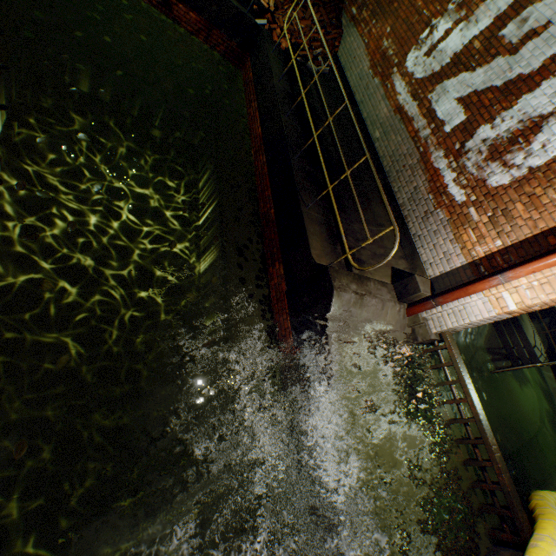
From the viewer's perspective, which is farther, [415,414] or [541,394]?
[541,394]

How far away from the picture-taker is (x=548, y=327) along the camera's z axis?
36.4 ft

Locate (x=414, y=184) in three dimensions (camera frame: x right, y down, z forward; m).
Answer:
(2.81, -1.92, 5.72)

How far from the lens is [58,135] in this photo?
7691mm

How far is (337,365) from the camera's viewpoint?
3.78m

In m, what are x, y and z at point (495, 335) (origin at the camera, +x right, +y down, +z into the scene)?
(6.06, 1.61, 7.74)

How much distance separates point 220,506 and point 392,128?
8.93 m

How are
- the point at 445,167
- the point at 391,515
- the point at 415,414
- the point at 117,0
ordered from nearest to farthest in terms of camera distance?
the point at 391,515, the point at 415,414, the point at 445,167, the point at 117,0

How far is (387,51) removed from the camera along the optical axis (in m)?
6.89

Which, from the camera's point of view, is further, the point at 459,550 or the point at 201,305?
the point at 201,305

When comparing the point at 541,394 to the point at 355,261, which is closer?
the point at 355,261

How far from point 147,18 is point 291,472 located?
33.8 ft

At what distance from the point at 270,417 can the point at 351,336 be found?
2.12 metres

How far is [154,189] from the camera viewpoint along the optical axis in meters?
9.06

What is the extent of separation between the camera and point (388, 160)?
6.32 m

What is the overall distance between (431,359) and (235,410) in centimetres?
408

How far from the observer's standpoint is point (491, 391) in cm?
713

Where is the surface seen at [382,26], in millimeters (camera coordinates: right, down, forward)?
(2704, -6495, 7180)

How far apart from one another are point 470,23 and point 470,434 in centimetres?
758

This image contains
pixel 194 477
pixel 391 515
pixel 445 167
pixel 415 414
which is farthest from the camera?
pixel 194 477

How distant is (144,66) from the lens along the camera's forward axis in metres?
7.85

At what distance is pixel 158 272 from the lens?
7.83 metres

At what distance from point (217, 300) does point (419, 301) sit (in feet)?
14.6
